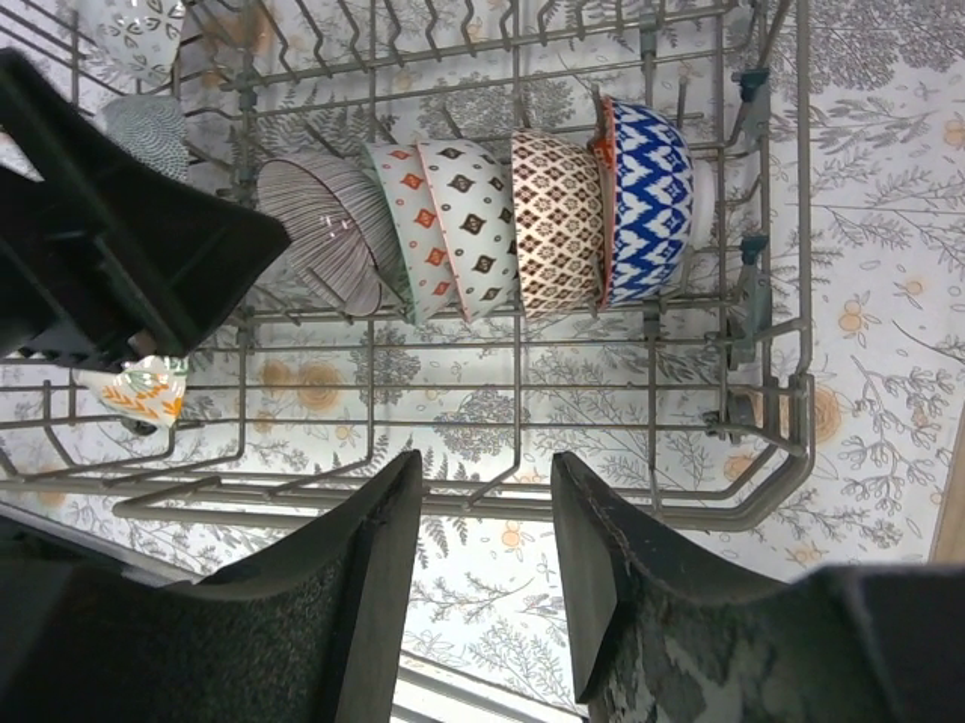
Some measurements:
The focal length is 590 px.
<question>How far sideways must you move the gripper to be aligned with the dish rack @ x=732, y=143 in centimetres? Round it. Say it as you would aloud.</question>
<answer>Sixteen centimetres right.</answer>
